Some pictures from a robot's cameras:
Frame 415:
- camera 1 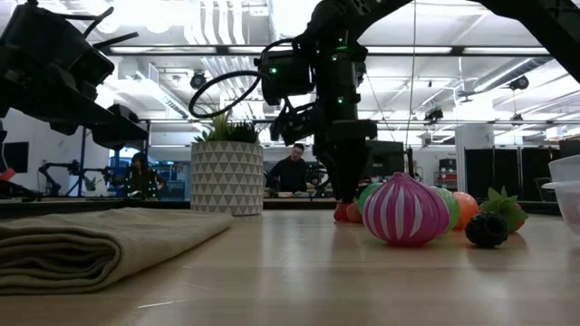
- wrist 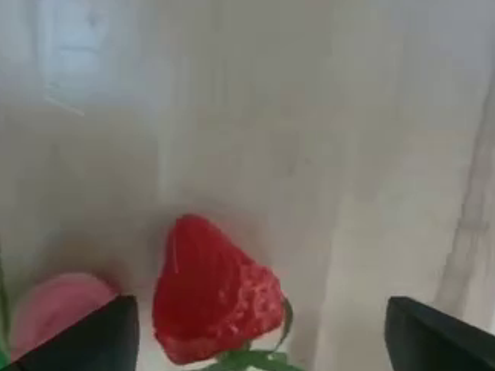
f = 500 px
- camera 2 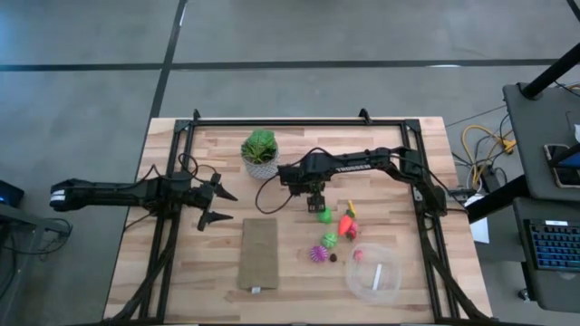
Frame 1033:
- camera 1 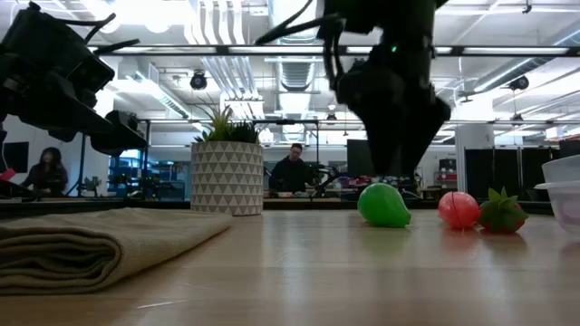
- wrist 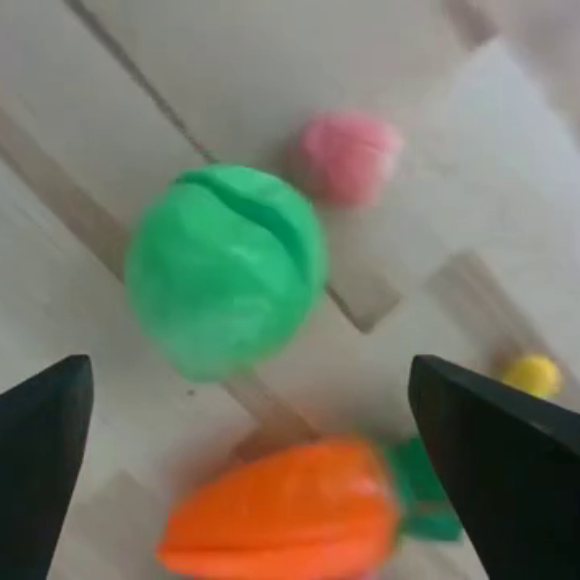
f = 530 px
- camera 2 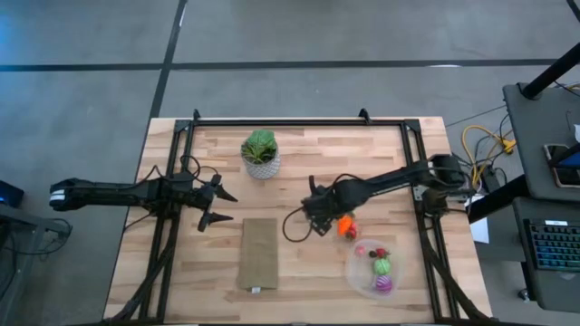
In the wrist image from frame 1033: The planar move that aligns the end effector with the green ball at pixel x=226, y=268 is 0.009 meters left and 0.021 meters up.
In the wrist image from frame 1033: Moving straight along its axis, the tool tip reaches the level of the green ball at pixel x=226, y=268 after 0.012 meters.
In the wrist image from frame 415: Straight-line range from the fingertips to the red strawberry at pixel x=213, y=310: 0.015 meters.
